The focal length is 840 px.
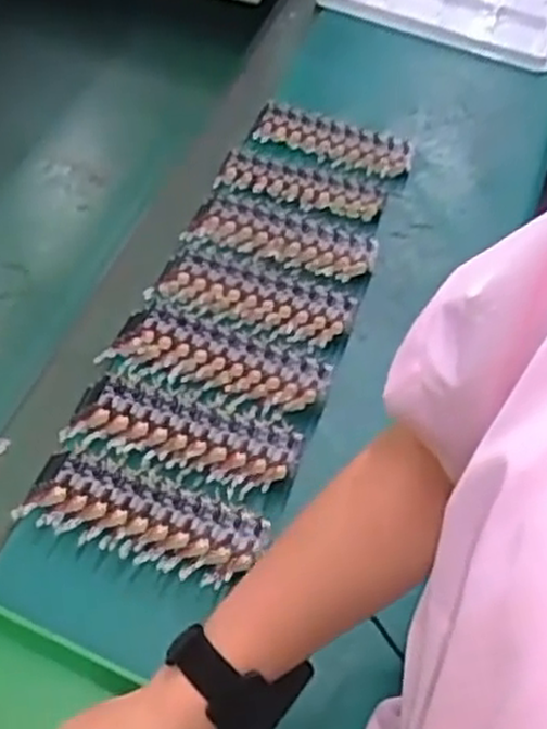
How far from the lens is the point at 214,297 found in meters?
0.763

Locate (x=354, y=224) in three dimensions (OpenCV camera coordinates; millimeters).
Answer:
(77, -129, 858)

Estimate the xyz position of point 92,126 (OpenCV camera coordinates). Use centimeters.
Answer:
(-20.7, -26.2, 102.3)

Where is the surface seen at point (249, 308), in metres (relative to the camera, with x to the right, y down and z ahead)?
(-0.022, -0.044, 0.761)

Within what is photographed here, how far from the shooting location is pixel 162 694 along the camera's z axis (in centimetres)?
41.7

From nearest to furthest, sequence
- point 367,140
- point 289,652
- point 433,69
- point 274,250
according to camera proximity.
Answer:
point 289,652 < point 274,250 < point 367,140 < point 433,69

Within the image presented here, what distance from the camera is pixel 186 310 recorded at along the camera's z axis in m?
0.744

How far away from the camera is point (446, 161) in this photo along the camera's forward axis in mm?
963

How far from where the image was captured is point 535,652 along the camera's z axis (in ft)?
0.770

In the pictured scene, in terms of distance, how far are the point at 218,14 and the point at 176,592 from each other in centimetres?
74.1

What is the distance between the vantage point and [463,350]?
0.352 meters

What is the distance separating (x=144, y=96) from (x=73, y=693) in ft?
2.536

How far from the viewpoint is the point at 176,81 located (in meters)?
1.094

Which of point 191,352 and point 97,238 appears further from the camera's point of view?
point 97,238

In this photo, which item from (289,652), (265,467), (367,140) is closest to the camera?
(289,652)

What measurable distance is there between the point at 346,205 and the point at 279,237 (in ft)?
0.296

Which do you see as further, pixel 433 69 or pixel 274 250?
pixel 433 69

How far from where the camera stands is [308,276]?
2.608 ft

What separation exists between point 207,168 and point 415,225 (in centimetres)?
21.7

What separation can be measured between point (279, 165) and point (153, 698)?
0.610 meters

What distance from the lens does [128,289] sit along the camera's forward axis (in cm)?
76.6

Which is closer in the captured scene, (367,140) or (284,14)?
(367,140)

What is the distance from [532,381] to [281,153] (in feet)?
2.202
